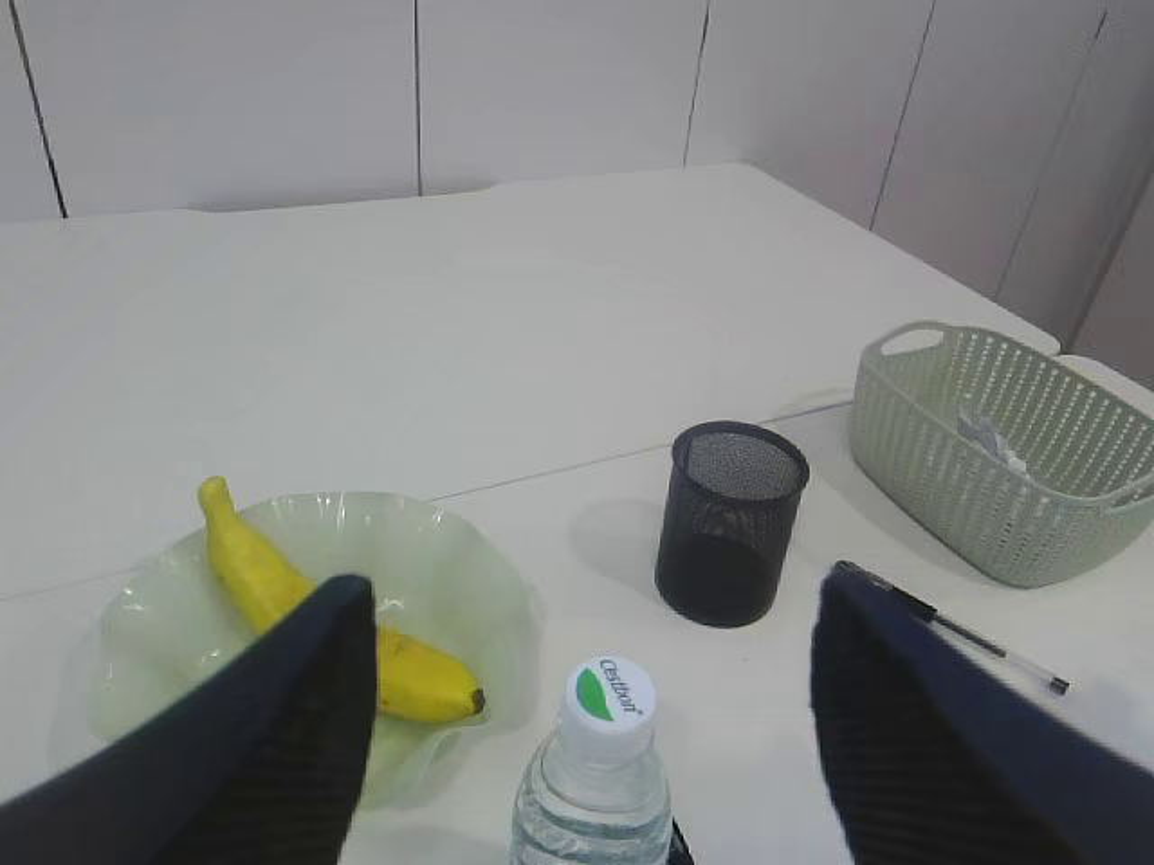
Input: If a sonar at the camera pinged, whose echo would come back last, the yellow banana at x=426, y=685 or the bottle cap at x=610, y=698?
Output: The yellow banana.
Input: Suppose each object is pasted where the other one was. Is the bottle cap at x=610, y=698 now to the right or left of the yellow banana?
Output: Left.
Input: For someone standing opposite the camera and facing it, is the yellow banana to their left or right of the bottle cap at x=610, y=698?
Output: Right.
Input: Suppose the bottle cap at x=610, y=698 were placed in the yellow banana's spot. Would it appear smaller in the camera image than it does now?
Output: Yes.
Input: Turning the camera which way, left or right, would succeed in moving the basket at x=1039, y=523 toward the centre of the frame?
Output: Right.
